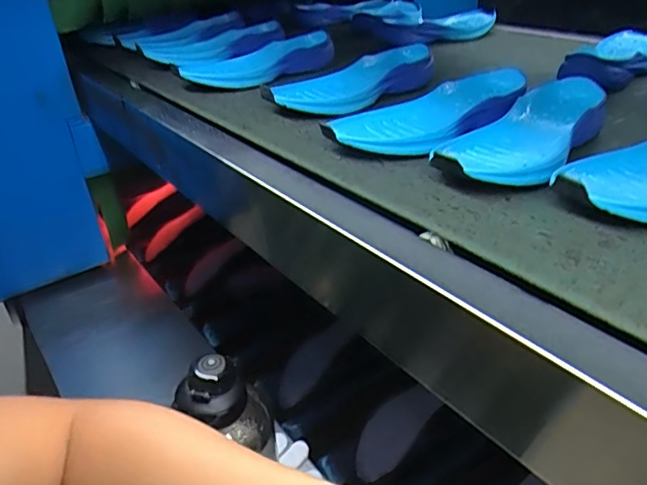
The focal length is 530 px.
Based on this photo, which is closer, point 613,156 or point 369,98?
point 613,156

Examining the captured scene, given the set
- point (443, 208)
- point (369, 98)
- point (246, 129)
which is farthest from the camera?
point (369, 98)

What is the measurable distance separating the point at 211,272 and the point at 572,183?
0.773 m

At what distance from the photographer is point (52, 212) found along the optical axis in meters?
1.163

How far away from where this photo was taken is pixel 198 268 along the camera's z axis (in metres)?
1.062

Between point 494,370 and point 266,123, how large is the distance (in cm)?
43.2

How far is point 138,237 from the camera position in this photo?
3.848 feet

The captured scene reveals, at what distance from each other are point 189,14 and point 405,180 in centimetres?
71.6

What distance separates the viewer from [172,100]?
0.716m

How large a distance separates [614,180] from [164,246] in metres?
0.897

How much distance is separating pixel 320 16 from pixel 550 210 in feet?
2.523

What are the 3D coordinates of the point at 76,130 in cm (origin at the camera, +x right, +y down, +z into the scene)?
(-43.5, -19.7, 92.4)

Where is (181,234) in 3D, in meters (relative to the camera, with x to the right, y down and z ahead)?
(-0.300, -0.018, 1.111)

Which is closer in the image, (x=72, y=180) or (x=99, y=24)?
(x=99, y=24)

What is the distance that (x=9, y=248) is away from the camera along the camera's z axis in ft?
4.094

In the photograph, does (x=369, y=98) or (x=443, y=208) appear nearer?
(x=443, y=208)

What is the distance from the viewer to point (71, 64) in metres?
0.897

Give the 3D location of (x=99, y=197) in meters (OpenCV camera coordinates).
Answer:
(-0.452, -0.092, 1.059)

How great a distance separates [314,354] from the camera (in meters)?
0.846

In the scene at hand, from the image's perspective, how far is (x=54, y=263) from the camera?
4.226 ft

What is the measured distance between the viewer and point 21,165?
1056mm

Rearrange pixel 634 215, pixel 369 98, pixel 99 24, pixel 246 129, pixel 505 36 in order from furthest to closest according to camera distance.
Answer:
pixel 505 36 → pixel 99 24 → pixel 369 98 → pixel 246 129 → pixel 634 215

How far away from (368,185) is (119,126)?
50.8 centimetres
